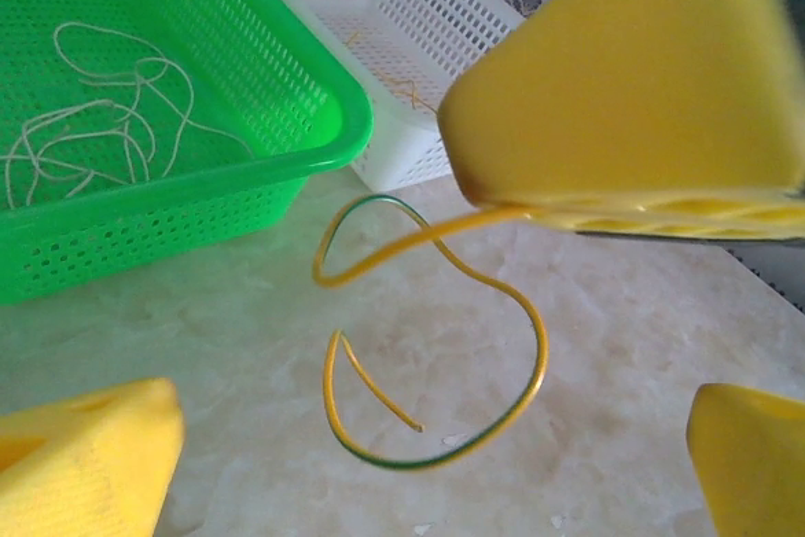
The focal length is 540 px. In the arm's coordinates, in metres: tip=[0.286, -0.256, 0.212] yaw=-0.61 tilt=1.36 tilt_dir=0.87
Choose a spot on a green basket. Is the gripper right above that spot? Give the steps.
Green basket: pixel (344, 118)
Where the gripper would land: (435, 409)
Error right in the picture ≈ -0.019 m
Error up in the picture ≈ 0.244 m
Picture right, in the arm's axes = (cos(yaw), sin(yaw)) = (cos(-0.61), sin(-0.61)) = (0.820, -0.573)
Picture up, in the arm's axes = (-sin(yaw), cos(yaw)) = (0.573, 0.820)
Move = error right · picture right + error up · picture up = -0.019 · (0.820, -0.573) + 0.244 · (0.573, 0.820) = (0.124, 0.211) m
Goal = tip + move = (0.286, -0.256) + (0.124, 0.211) = (0.410, -0.045) m
Distance to move = √(0.124² + 0.211²) = 0.245 m
Lined up (within 0.02 m)? 0.245 ≥ 0.02, so no
